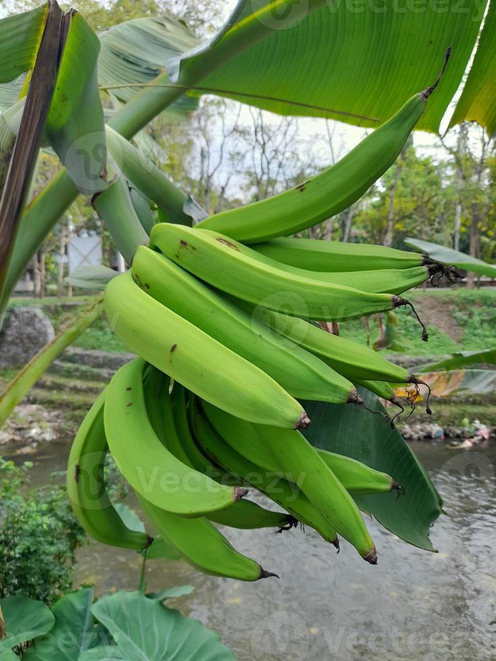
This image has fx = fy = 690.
Of point (48, 50) and point (488, 0), the shallower in depth is point (48, 50).
Point (378, 256) and the green banana at pixel (262, 277) sit about 10.8 centimeters from each other.
Between the green banana at pixel (262, 277) and point (5, 405), the lens is nearest to the green banana at pixel (262, 277).
Point (378, 256) sits 59.6 centimeters from the camera.
